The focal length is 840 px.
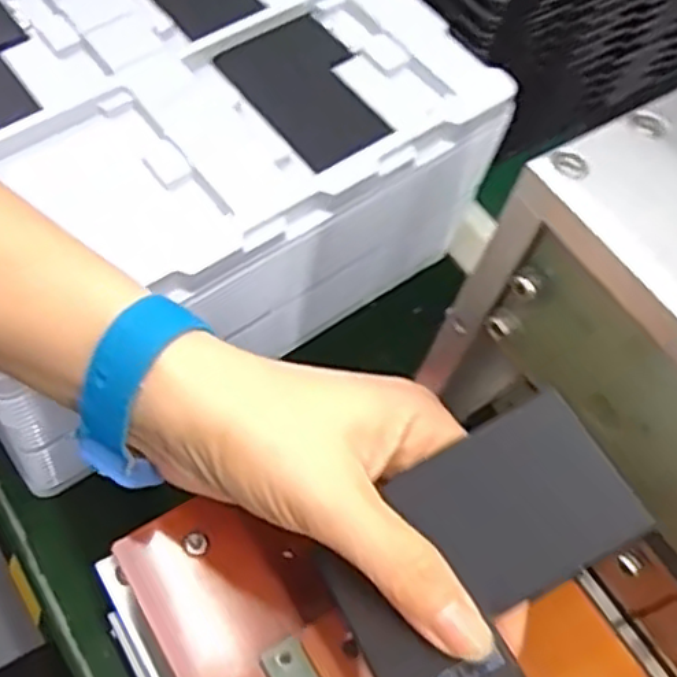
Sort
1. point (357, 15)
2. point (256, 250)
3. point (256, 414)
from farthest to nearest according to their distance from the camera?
point (357, 15)
point (256, 250)
point (256, 414)

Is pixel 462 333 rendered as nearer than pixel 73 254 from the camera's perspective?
No

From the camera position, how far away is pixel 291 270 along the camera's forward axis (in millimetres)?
391

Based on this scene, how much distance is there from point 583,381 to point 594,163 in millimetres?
66

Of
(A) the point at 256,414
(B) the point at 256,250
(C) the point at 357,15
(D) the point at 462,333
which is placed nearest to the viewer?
(A) the point at 256,414

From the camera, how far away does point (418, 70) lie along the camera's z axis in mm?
415

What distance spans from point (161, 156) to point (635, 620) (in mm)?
280

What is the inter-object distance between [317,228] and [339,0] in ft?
0.455

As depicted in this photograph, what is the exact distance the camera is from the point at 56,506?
16.60 inches

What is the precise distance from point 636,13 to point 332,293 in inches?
10.32

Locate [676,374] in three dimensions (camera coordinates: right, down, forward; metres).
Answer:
(0.088, 0.009, 0.238)

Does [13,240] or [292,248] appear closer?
[13,240]

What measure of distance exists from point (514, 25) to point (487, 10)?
0.068 feet

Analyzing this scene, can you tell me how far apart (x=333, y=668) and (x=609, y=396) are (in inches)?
4.94

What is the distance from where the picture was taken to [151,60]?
39.2 centimetres

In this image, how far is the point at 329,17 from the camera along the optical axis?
0.433 metres

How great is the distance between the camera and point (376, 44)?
0.421 m

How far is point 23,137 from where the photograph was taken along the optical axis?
36.2 centimetres

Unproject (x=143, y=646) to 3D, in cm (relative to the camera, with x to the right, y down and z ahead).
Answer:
(-8.1, 12.6, 34.4)

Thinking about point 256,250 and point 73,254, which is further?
point 256,250

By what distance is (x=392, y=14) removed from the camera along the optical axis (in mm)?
428

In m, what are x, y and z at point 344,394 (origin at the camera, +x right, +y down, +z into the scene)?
(0.001, 0.017, 0.264)

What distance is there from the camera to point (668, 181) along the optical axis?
0.792ft
